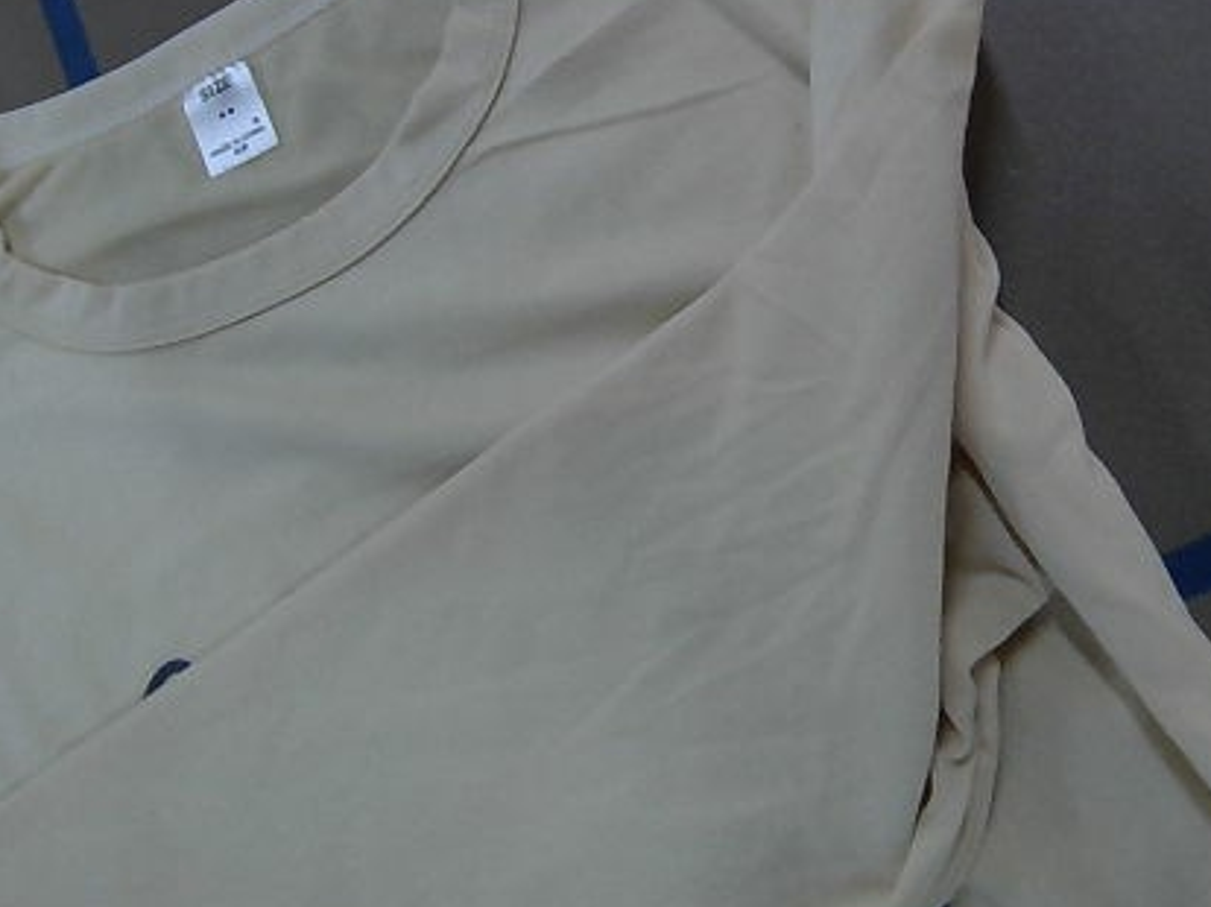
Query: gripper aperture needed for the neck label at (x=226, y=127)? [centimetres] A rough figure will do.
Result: about 2 centimetres
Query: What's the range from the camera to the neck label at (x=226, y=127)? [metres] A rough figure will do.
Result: about 0.35 metres
